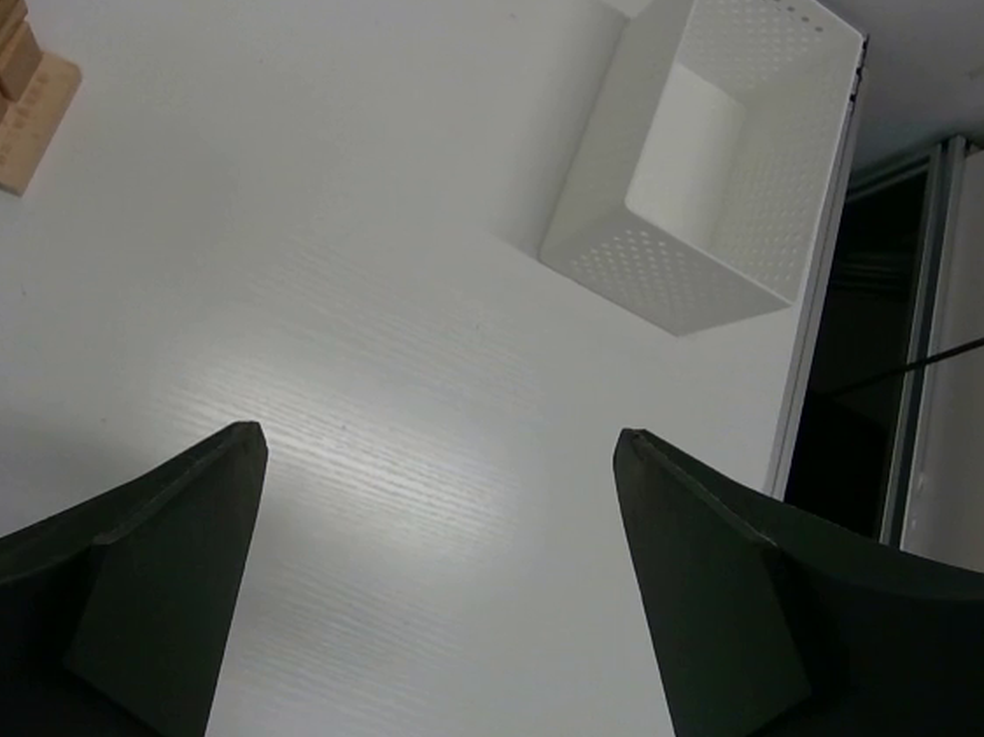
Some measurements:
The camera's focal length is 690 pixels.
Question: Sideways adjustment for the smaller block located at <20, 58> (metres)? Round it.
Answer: Left: 0.20 m

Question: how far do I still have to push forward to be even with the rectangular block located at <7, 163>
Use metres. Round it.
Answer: 0.21 m

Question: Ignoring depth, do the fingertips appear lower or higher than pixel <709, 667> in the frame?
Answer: Higher

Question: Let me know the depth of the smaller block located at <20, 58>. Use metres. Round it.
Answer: 0.33 m

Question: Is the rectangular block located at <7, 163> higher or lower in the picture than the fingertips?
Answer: Higher

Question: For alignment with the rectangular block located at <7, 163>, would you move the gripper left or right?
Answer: Left

